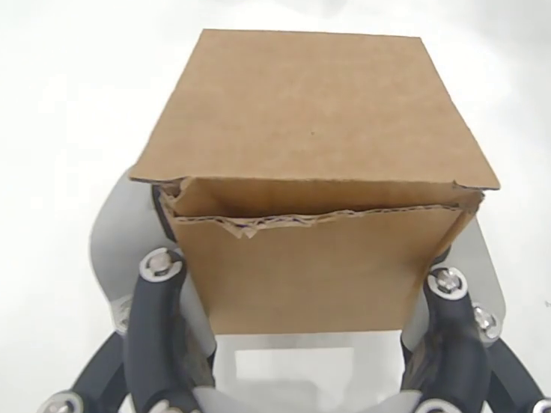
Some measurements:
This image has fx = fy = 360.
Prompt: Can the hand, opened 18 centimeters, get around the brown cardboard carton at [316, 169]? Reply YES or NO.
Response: YES

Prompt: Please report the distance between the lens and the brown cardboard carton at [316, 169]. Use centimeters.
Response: 8.4 centimeters

